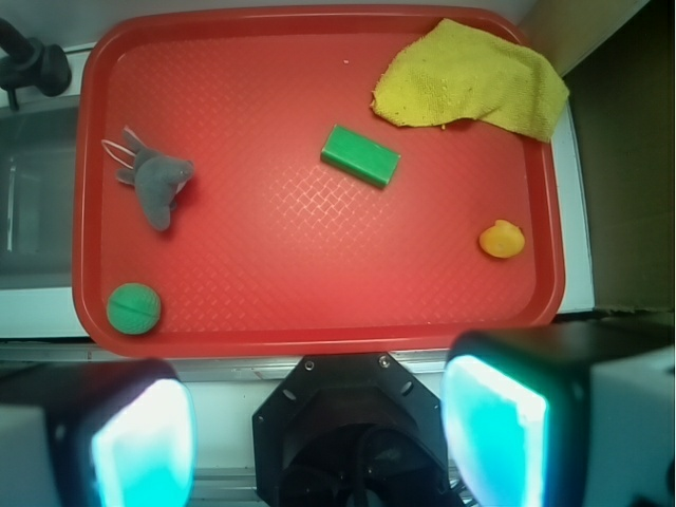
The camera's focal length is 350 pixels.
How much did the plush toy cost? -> I can't tell the plush toy's price from the photo.
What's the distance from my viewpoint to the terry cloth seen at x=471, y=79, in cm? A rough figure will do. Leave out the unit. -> 30
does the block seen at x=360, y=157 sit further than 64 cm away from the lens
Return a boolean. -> False
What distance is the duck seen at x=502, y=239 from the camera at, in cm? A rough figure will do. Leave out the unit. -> 28
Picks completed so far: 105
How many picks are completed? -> So far, 105 picks have been completed.
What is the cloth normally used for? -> Wiping and cleaning surfaces
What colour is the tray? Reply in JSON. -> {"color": "red"}
